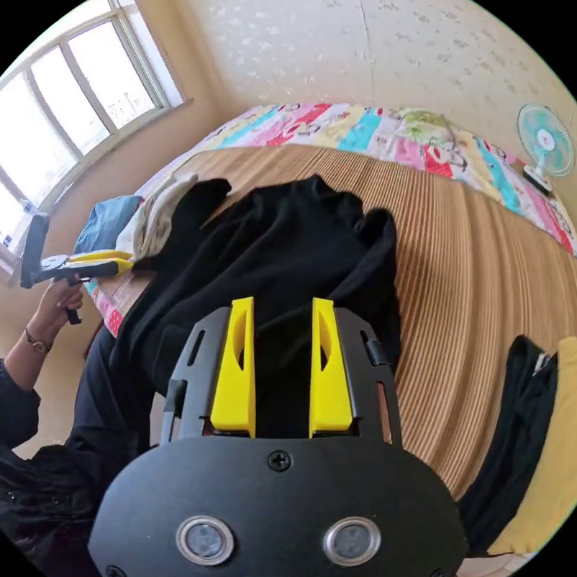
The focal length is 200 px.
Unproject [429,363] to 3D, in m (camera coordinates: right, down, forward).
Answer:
(0.255, 0.128, 0.293)

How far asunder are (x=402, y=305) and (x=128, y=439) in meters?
0.77

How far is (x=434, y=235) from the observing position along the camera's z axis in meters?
0.43

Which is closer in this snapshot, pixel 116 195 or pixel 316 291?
pixel 316 291

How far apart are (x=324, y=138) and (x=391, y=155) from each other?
1.042 feet

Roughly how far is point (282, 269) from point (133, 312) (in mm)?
422

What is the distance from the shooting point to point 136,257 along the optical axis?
1.417ft

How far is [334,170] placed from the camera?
0.64m

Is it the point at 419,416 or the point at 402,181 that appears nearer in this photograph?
the point at 419,416

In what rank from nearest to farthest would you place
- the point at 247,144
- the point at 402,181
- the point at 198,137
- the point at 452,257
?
the point at 452,257
the point at 402,181
the point at 247,144
the point at 198,137

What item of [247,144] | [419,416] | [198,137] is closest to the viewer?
[419,416]

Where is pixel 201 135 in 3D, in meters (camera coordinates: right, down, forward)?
(-0.776, -1.425, 1.447)

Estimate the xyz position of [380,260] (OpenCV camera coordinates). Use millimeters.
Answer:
(171, -54, 351)

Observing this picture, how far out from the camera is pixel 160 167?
4.292ft

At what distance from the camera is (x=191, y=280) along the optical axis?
459 millimetres

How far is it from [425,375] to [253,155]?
39.58 inches

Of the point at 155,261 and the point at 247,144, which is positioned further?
the point at 247,144

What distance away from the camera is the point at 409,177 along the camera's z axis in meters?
0.58

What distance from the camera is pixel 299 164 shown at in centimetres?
69.0

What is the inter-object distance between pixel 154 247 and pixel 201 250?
0.14 metres

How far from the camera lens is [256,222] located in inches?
20.51

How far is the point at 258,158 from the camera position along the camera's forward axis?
77.8 centimetres

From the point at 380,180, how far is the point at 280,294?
1.720ft
